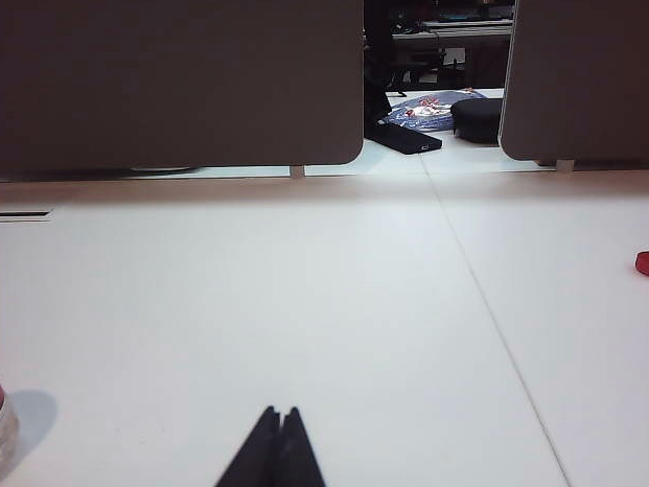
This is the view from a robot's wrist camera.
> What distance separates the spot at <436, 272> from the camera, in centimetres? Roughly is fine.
47
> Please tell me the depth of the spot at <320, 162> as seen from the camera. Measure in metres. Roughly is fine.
0.71
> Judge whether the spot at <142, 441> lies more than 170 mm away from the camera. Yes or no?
Yes.
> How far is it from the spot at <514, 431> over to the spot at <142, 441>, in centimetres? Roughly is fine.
23
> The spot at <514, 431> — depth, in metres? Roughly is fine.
0.29
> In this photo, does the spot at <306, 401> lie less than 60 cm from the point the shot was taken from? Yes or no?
Yes.
